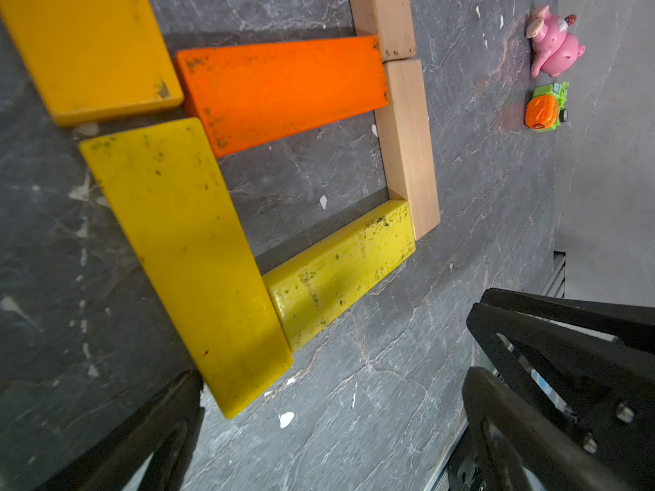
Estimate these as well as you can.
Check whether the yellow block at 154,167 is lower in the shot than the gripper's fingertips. No
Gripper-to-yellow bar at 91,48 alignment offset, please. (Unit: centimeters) 5.8 cm to the left / 9.6 cm up
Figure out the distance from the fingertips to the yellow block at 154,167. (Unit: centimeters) 8.6 cm
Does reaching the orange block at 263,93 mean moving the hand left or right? Left
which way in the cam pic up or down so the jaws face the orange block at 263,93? Up
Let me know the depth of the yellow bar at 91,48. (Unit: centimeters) 6.5 cm
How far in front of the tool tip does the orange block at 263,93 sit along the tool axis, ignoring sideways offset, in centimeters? 4.2 cm
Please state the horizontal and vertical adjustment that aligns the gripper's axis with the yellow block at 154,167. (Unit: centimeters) 4.9 cm to the left / 6.9 cm up
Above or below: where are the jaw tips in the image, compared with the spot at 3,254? Below
